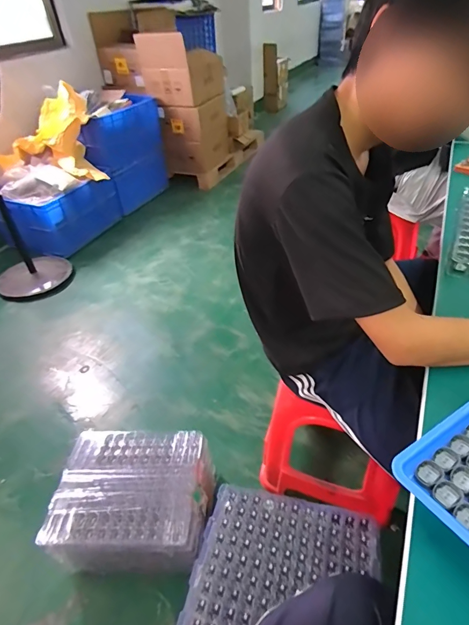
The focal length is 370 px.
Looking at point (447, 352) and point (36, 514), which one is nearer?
point (447, 352)

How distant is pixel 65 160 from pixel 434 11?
7.263ft

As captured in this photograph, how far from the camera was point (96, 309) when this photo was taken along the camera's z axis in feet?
5.855

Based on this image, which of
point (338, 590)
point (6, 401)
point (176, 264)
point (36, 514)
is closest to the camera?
point (338, 590)

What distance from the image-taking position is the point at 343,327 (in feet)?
2.363

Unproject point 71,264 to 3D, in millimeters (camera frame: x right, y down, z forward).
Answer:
(-917, -266, 2133)

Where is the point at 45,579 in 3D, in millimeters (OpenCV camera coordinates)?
(-518, 734, 1010)

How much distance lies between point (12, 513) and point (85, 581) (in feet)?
1.020

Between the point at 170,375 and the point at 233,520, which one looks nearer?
the point at 233,520

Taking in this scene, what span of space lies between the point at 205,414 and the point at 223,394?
0.347 ft

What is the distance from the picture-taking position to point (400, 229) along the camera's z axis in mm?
1519

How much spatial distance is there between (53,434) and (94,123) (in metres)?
1.923

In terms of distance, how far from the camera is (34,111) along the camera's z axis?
2.266m

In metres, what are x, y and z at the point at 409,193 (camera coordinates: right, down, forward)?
(0.648, -0.437, 1.346)

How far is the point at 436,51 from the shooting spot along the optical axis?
18.21 inches

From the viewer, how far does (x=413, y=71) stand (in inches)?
19.06

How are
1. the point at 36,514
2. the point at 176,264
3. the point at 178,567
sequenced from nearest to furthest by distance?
the point at 178,567 < the point at 36,514 < the point at 176,264

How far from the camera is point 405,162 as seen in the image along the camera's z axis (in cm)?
138.6

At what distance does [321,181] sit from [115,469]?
90.2cm

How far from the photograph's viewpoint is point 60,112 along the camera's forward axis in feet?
7.261

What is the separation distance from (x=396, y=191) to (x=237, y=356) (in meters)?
0.884

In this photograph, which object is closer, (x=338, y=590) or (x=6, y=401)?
(x=338, y=590)

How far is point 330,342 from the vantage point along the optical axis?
72.5 centimetres
